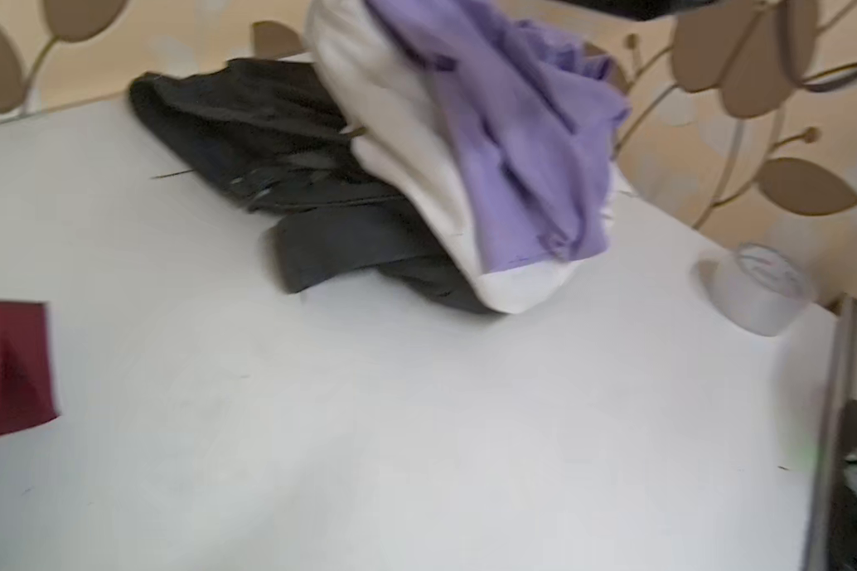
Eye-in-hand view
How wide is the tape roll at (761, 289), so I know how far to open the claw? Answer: 0.085 m
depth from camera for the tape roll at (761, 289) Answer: 0.540 m
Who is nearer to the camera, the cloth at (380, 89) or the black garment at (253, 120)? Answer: The cloth
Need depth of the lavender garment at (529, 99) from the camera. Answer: 0.402 m
